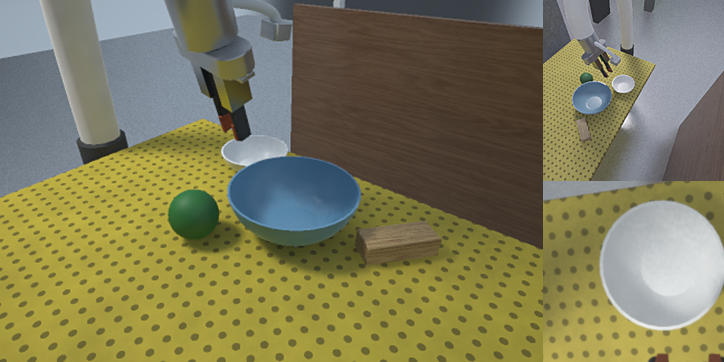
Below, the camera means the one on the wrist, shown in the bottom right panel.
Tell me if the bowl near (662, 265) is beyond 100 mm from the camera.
Yep.
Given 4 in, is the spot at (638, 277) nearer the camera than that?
Nope.
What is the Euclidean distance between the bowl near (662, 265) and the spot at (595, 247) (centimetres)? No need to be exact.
Roughly 8 cm.
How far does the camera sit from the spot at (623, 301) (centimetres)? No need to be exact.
Roughly 22 cm.
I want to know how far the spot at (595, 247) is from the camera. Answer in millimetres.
Roughly 257 mm.
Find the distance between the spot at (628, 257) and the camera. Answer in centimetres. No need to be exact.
Roughly 23 cm.
